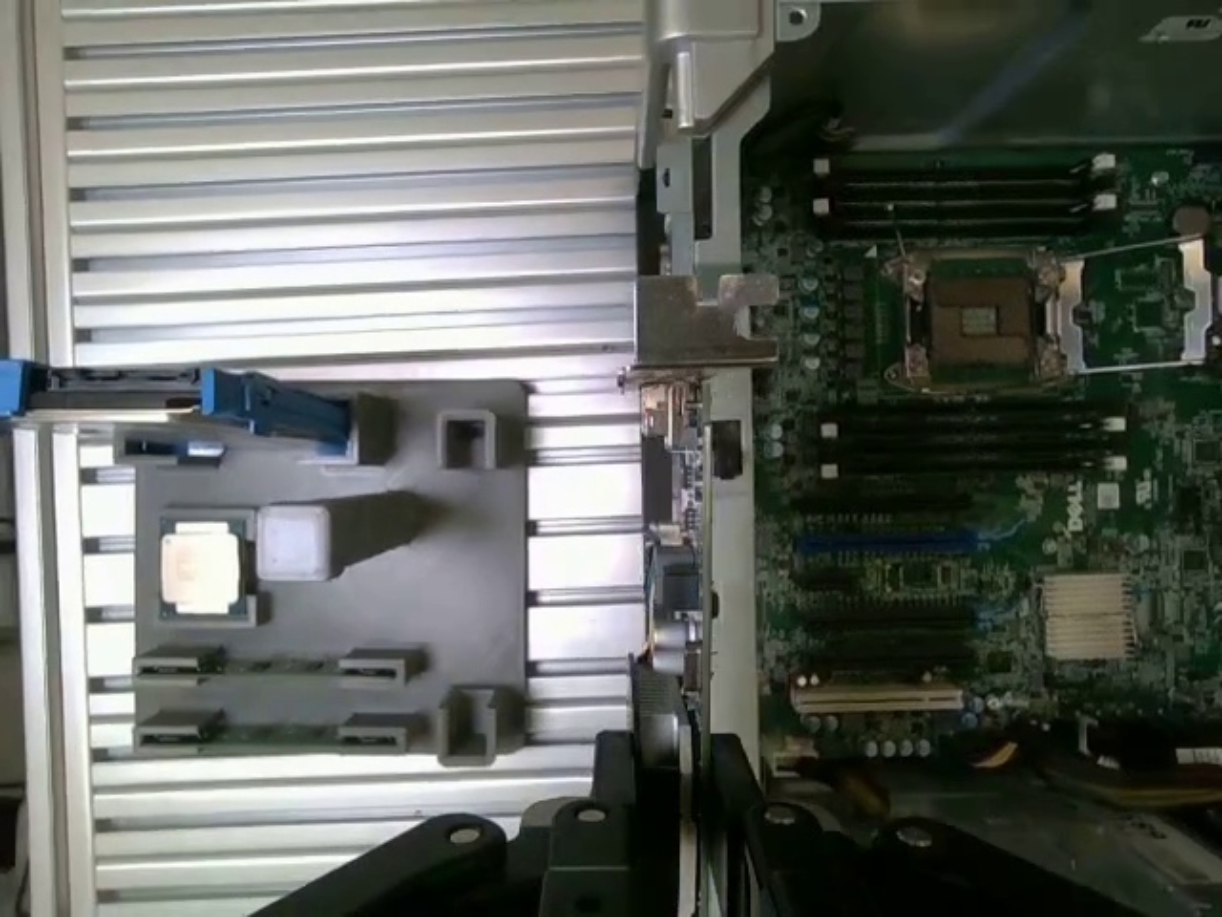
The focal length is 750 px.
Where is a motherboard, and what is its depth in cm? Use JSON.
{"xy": [990, 400], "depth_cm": 39.6}
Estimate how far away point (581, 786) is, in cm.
42.2
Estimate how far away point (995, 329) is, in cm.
39.7
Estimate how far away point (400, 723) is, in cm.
40.4
